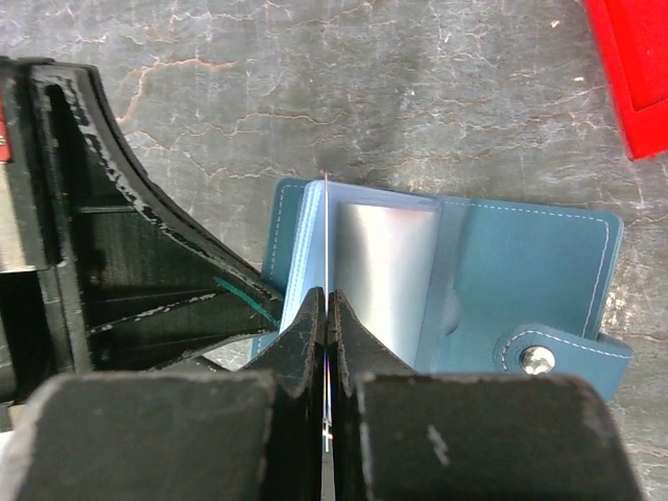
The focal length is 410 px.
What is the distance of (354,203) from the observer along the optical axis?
0.16 metres

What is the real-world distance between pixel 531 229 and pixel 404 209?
52 millimetres

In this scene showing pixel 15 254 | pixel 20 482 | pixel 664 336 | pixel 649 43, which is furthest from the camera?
pixel 664 336

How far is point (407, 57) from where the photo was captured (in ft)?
0.65

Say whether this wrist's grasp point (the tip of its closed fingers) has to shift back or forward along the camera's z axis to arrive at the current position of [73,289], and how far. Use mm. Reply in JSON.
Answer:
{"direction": "back", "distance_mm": 30}

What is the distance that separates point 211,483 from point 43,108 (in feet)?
0.35

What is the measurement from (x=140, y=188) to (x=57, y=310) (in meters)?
0.04

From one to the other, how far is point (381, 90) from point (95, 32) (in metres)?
0.23

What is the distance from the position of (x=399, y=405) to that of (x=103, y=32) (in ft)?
1.16

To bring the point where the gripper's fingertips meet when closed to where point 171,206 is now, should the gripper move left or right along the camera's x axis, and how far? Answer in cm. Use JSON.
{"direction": "left", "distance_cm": 5.7}

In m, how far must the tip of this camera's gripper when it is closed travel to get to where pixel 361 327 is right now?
0.04

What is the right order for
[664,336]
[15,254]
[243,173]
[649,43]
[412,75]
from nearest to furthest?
[15,254], [649,43], [664,336], [412,75], [243,173]

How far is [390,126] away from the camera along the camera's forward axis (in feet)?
0.67

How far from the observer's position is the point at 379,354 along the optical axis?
0.09m

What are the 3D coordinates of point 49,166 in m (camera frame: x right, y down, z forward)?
(-0.073, -0.022, 0.105)

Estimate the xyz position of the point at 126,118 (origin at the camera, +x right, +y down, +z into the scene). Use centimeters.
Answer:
(-14.5, -9.4, 28.7)

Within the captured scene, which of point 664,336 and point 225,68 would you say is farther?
point 225,68

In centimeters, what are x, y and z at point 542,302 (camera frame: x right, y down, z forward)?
(8.2, 2.0, 15.9)

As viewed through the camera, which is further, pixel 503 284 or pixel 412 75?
pixel 412 75

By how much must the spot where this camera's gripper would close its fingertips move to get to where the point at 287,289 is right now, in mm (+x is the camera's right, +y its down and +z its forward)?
(-16, -2, 17)

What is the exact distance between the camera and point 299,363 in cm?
8.4

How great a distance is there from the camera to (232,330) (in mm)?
167

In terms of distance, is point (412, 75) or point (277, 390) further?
point (412, 75)

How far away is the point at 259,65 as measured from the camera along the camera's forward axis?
236 mm

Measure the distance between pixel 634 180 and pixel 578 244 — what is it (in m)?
0.04

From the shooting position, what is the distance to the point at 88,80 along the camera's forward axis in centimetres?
10.7

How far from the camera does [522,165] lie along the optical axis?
0.586 feet
